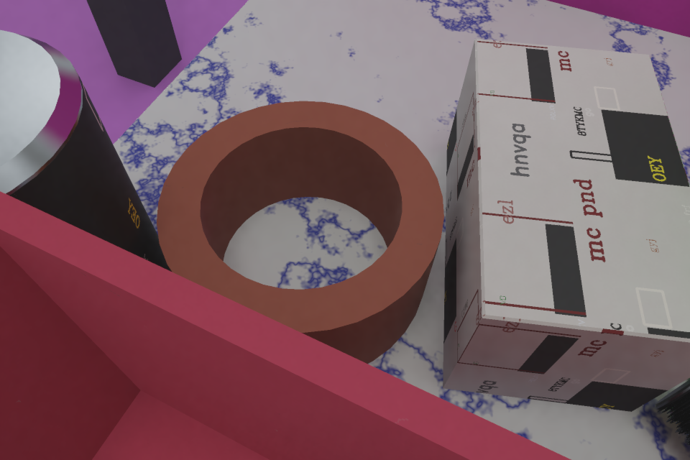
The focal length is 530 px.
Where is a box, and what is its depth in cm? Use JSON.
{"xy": [565, 230], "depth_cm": 17.2}
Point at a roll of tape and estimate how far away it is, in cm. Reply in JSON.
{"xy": [315, 167], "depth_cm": 24.4}
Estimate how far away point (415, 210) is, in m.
0.200
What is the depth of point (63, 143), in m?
0.138
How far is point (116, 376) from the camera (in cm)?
18.5
